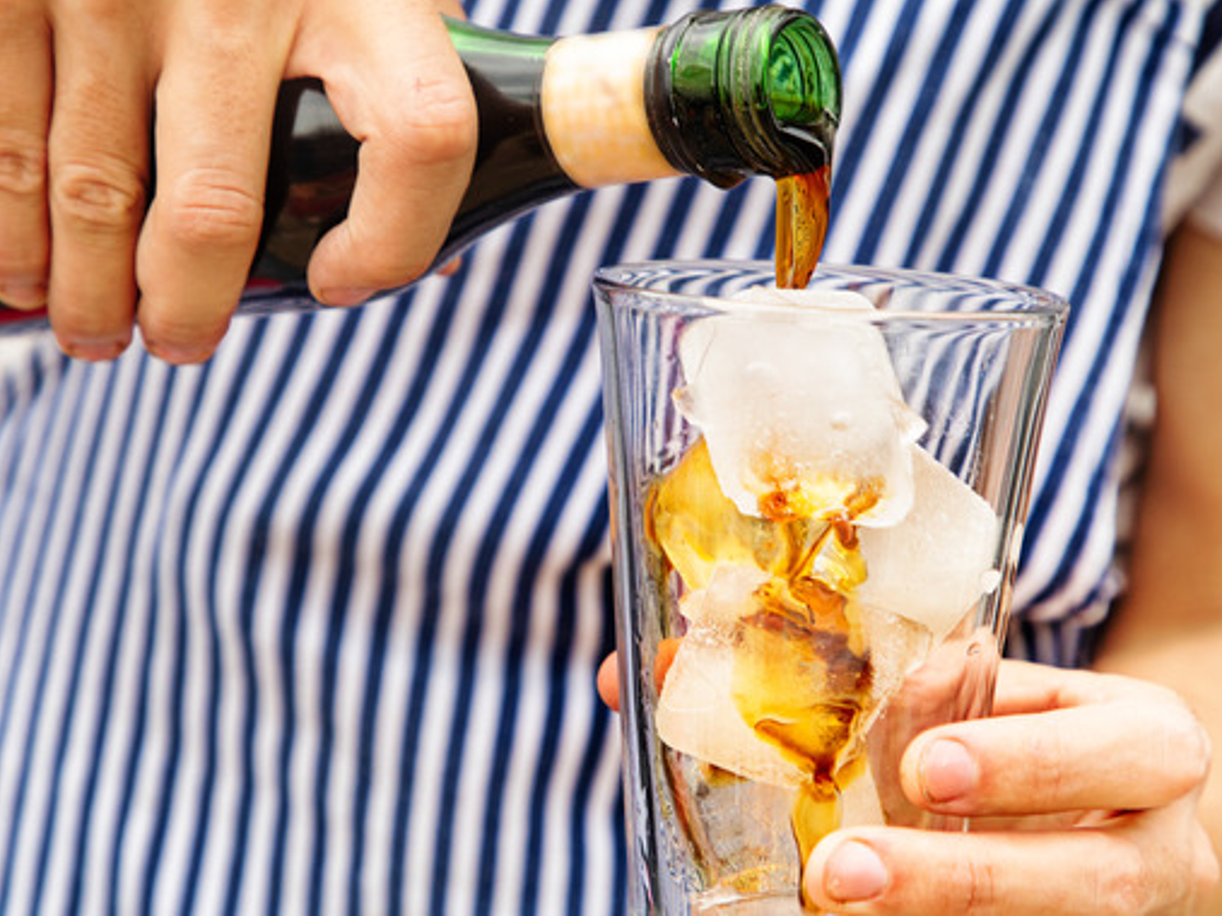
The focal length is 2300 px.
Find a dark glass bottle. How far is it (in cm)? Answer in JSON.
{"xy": [541, 141], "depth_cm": 46.3}
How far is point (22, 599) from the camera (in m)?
0.64
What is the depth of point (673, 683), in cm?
39.9
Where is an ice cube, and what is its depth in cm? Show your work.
Position in the image: (779, 680)
Edge pixels: (661, 690), (924, 654)
Apparent size = sqrt((924 - 661)^2 + (690 - 654)^2) = 265 px
True size ≈ 4.5 cm
Depth = focal length * true size / apparent size = 2300 * 4.5 / 265 = 39.1 cm
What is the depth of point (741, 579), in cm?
38.8
